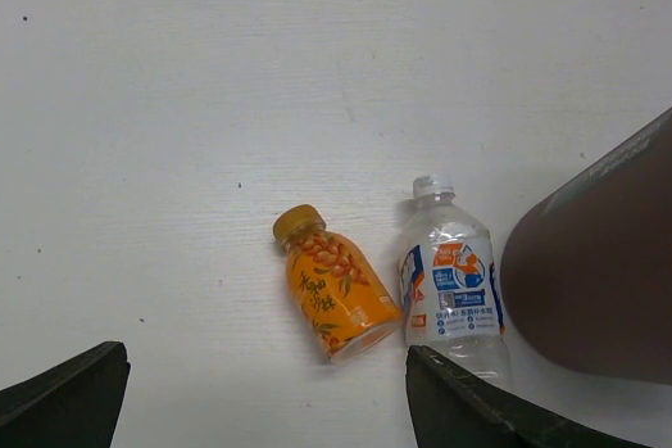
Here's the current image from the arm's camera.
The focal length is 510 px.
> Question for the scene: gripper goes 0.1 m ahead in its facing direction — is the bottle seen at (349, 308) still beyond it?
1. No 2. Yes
2. Yes
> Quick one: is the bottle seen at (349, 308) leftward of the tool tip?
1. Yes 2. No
2. No
